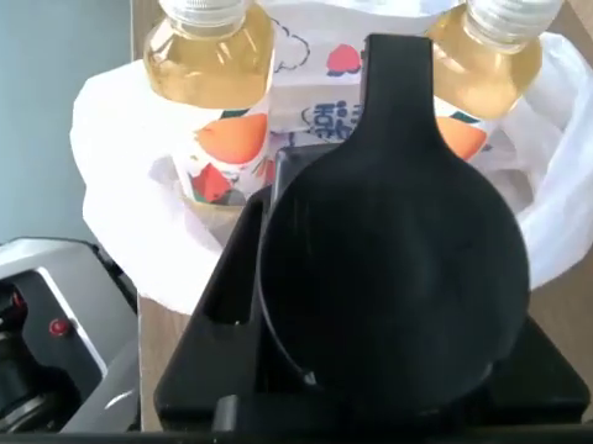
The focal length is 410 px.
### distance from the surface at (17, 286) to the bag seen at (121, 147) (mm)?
721 mm

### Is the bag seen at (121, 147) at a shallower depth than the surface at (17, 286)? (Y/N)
Y

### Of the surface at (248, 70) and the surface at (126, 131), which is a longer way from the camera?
The surface at (126, 131)

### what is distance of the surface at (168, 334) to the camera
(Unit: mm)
262 mm

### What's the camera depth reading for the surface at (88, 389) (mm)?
717 mm

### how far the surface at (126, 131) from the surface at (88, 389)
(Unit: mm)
655 mm

